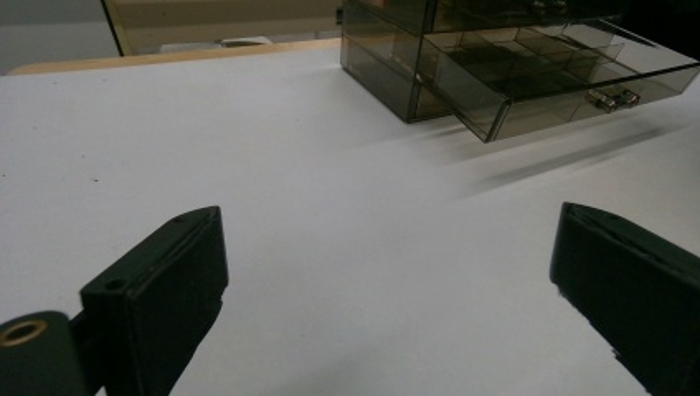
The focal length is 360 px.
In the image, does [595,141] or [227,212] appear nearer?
[227,212]

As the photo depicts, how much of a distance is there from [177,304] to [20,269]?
0.161m

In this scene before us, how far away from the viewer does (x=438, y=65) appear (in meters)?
0.266

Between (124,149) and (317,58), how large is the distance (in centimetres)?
23.4

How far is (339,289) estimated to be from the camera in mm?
171

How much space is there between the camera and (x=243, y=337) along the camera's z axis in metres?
0.150

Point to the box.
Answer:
(496, 75)

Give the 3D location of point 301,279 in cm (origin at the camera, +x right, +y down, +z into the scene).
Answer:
(-2.4, 4.0, 17.5)

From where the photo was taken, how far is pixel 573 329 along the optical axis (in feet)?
0.529

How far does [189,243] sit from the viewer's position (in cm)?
7.4

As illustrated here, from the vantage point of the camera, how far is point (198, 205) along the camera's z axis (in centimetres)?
21.1

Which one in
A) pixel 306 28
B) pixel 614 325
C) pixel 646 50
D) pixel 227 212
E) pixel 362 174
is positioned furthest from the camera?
pixel 306 28

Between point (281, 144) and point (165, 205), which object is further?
point (281, 144)

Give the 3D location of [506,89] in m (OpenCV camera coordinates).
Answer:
(0.141, -0.098, 0.323)

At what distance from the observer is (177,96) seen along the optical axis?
1.036 feet

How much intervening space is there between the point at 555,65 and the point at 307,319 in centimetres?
32.8

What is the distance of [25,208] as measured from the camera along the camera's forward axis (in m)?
0.201

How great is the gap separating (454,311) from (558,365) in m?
0.046
